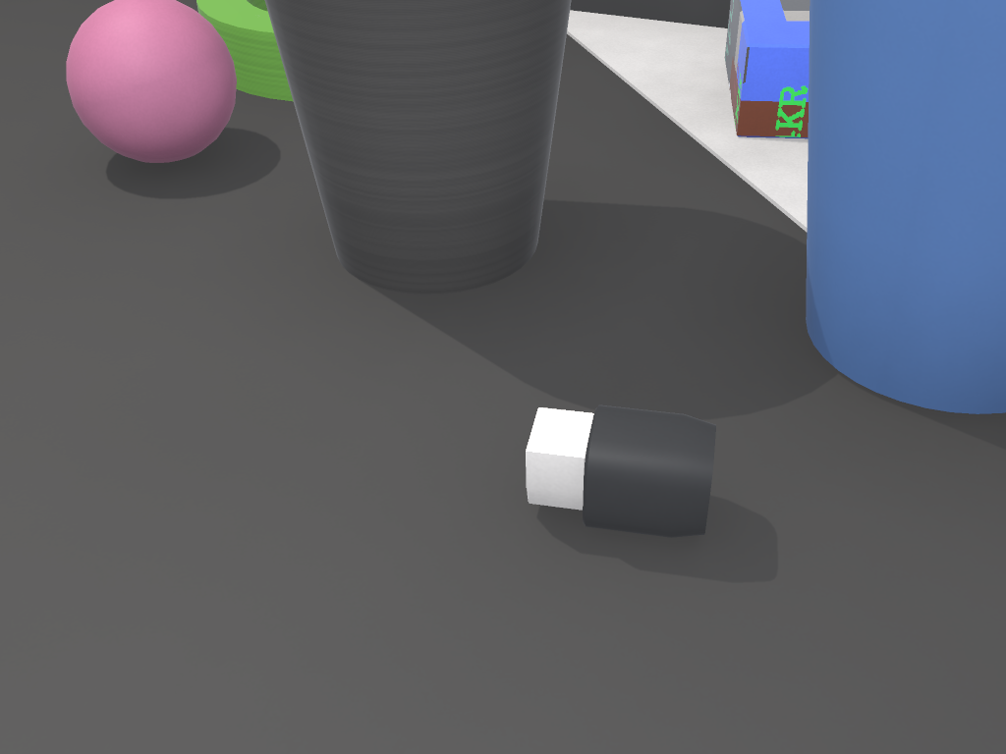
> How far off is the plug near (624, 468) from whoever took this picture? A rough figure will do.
I'd say 19 cm.
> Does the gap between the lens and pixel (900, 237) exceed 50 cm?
Nope
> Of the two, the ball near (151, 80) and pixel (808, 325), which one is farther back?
The ball near (151, 80) is the farther one.
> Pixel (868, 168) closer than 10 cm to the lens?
Nope
